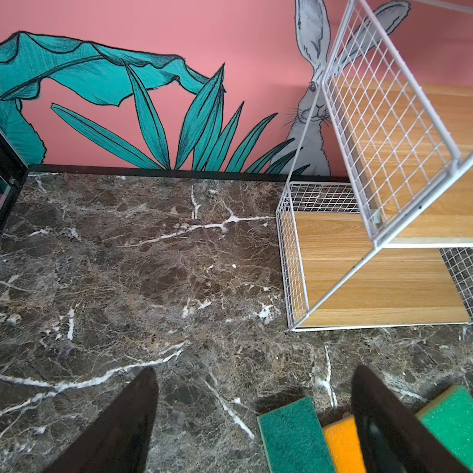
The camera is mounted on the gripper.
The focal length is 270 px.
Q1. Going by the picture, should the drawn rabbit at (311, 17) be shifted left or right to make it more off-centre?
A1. right

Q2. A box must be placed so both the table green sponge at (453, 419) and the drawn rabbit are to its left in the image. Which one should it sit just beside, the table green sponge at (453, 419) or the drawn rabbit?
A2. the table green sponge

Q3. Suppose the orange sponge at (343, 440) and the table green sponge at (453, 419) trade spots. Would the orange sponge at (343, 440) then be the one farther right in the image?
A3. yes

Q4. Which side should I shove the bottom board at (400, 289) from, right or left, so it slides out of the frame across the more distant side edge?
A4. right

